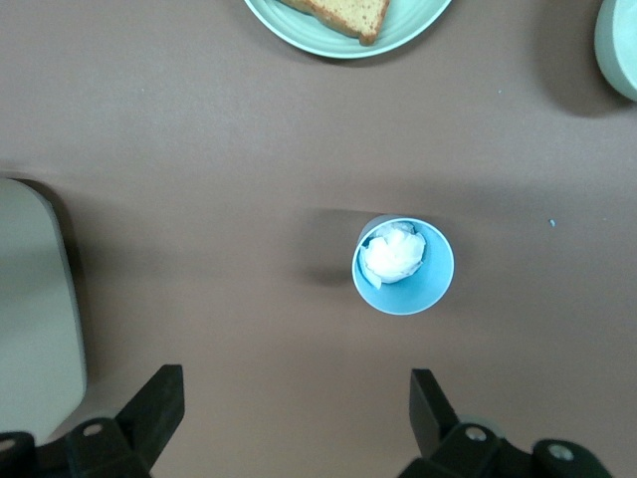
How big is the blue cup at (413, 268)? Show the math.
Actual size ≈ 8.0 cm
Opposite edges: (354, 254), (450, 278)
Size in pixels = √((450 - 354)² + (278 - 254)²) = 99 px
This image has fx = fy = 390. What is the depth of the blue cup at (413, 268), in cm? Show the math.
Distance from the camera = focal length × actual size / size in pixels = 390 × 8.0 / 99 = 31.5 cm
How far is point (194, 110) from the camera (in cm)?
35.0
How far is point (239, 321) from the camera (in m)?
0.397
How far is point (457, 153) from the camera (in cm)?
35.4
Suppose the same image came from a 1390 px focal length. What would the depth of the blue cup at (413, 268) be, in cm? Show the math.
Distance from the camera = focal length × actual size / size in pixels = 1390 × 8.0 / 99 = 112.3 cm
